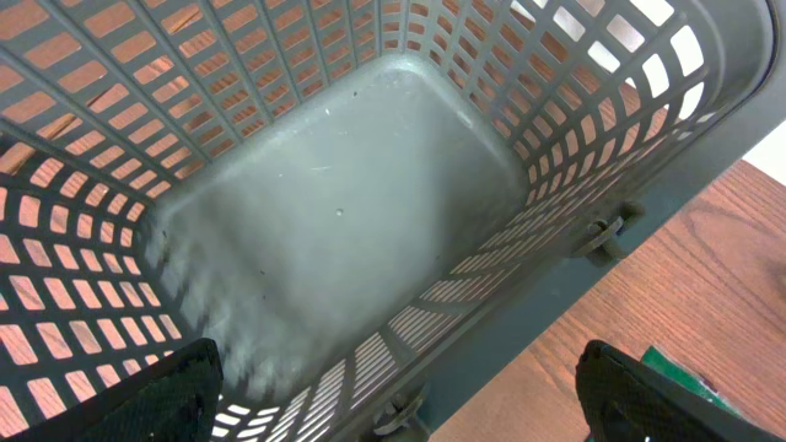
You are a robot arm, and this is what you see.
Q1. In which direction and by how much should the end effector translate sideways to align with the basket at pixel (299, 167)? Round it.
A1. Left: 4 inches

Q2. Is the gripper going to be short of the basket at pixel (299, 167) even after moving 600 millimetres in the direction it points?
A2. No

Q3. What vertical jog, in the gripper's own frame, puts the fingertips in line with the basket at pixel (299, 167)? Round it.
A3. Down: 2 inches

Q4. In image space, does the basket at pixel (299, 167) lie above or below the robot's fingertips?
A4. Above

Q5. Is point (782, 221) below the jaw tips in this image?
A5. No

